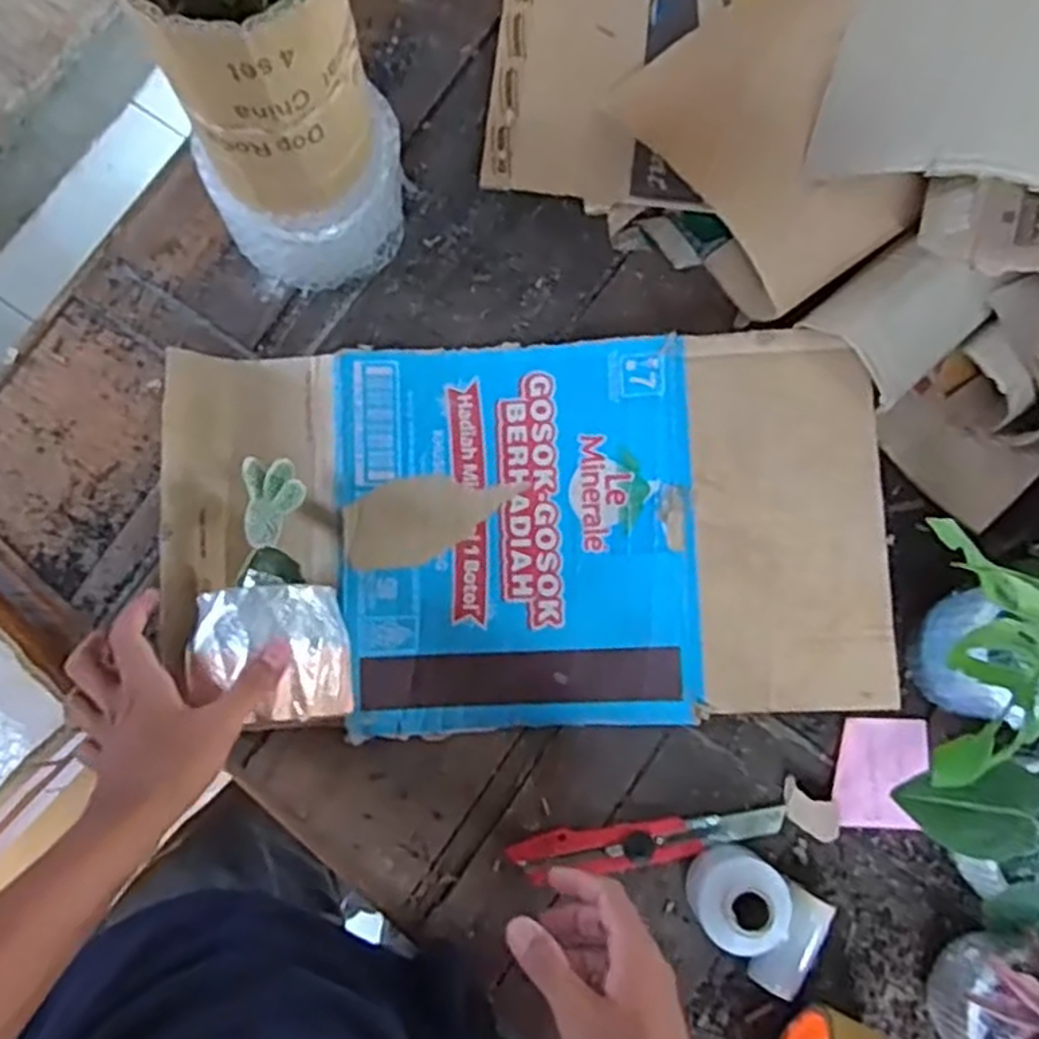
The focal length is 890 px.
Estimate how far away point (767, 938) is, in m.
0.56
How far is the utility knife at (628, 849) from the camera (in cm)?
62.2
